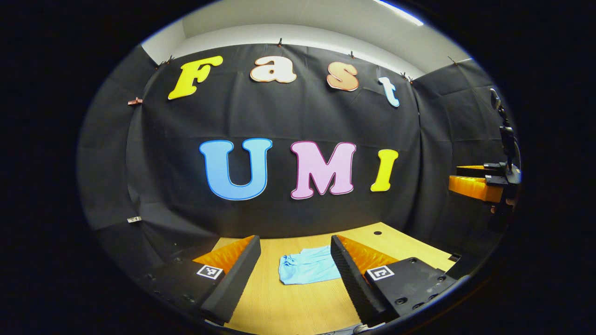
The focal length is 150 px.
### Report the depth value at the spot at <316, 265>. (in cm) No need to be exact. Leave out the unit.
53

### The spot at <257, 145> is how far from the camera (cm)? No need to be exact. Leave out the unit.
63

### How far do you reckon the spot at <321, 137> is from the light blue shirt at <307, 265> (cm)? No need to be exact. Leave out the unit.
69

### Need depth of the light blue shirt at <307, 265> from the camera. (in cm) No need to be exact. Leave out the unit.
54

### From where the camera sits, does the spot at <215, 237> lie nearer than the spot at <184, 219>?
No

